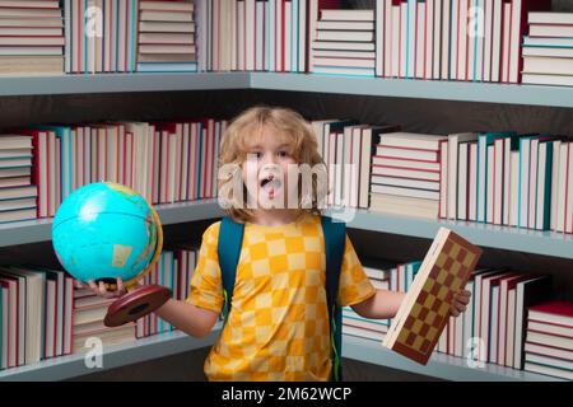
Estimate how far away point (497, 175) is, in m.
3.26
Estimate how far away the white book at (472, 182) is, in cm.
331.2
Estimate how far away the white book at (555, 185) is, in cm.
315.0
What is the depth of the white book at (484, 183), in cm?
327.9
